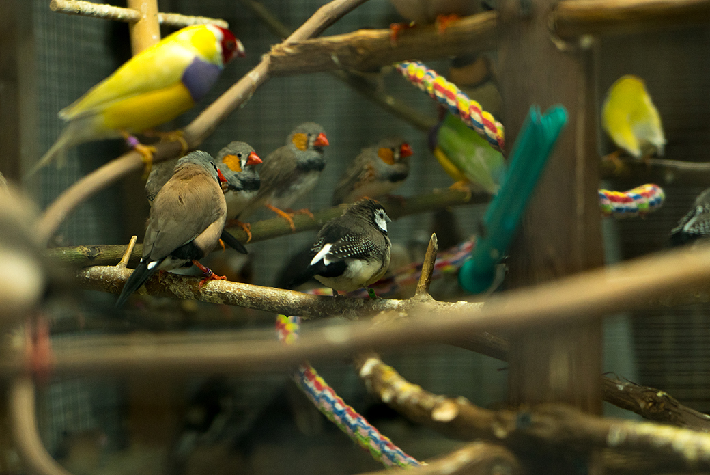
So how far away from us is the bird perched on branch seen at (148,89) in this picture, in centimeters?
About 37.8 cm from the camera.

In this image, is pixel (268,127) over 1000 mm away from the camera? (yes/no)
No.

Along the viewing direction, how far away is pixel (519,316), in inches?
Looks like 8.6 in.

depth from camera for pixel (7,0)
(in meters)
I'd say 0.403 m.

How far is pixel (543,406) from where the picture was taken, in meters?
Its depth is about 0.289 m.

